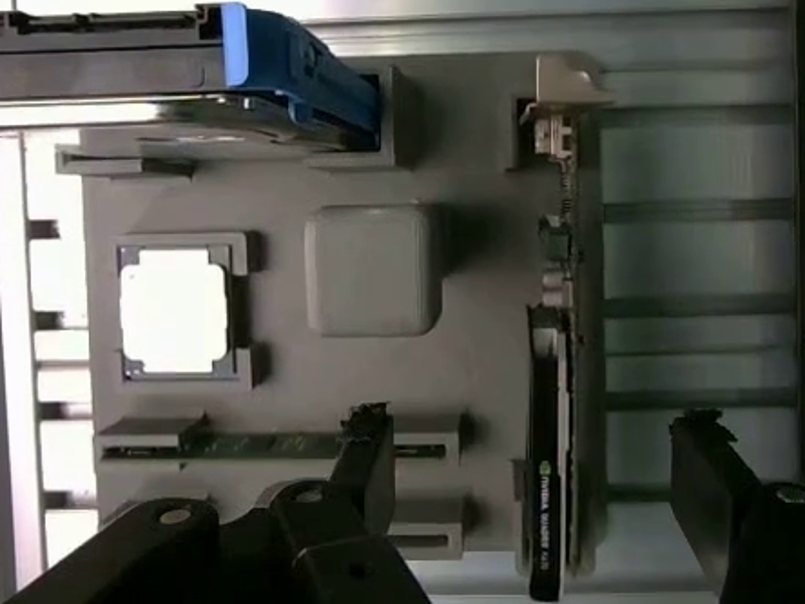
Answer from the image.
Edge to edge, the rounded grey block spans 0.030 meters.
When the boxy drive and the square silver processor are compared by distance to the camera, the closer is the boxy drive.
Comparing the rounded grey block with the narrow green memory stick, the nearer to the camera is the rounded grey block.
